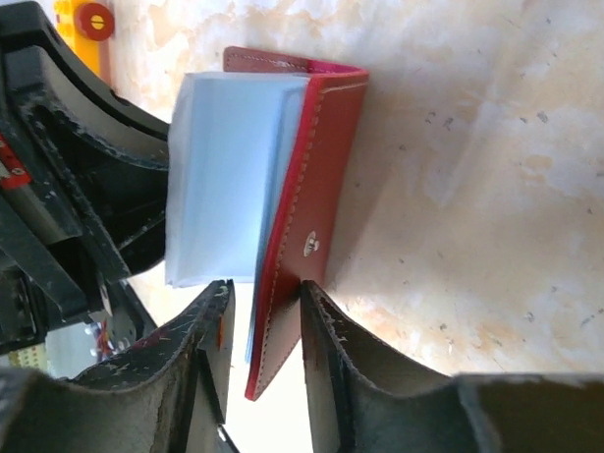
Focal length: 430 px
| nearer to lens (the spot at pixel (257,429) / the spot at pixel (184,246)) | The spot at pixel (184,246). |
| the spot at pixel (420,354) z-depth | 17.0 centimetres. |
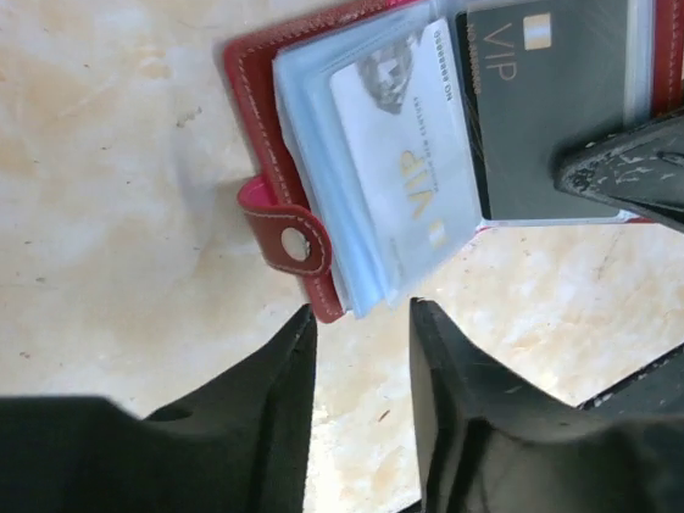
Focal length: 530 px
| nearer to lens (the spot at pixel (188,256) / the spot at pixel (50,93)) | The spot at pixel (50,93). |
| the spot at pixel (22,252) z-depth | 14.8 centimetres. |
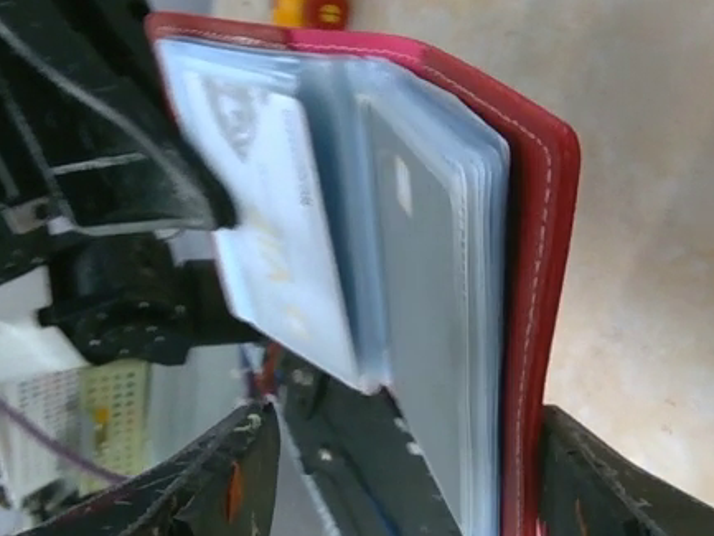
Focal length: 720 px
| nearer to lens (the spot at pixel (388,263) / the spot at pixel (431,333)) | The spot at pixel (431,333). |
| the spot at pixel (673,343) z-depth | 23.1 centimetres. |
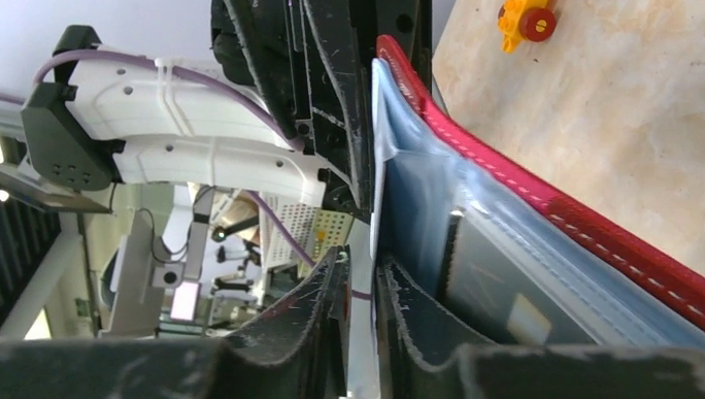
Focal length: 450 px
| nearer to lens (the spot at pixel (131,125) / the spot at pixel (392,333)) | The spot at pixel (392,333). |
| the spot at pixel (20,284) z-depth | 409.8 centimetres. |
